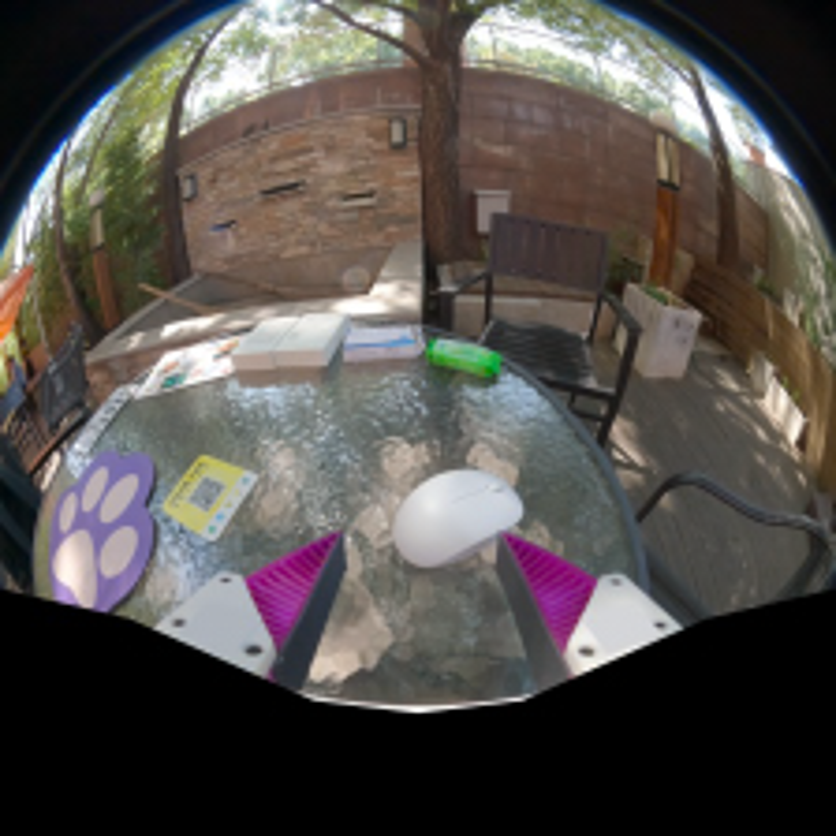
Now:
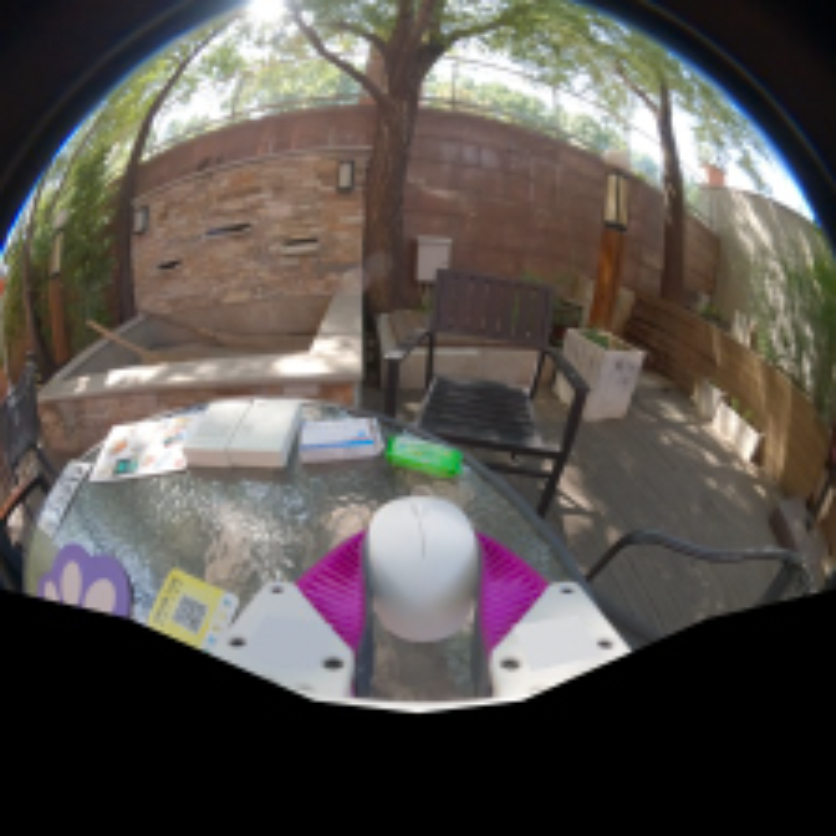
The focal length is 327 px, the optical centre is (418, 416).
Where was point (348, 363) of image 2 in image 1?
[407, 304]
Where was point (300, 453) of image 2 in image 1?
[343, 354]
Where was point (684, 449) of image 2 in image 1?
[737, 420]
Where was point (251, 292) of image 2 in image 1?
[311, 247]
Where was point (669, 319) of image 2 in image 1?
[726, 286]
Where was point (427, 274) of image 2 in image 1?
[486, 225]
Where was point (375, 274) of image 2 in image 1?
[434, 225]
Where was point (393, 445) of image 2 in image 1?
[434, 345]
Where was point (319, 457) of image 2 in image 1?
[360, 356]
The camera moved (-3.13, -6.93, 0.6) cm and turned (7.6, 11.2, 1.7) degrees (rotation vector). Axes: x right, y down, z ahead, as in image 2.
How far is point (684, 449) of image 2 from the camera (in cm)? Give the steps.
Match in image 1: (737, 420)
Lens distortion: too large to triangulate
Estimated depth: about 179.4 cm
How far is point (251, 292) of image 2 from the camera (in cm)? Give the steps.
Match in image 1: (311, 247)
Lens distortion: too large to triangulate
Estimated depth: about 260.7 cm
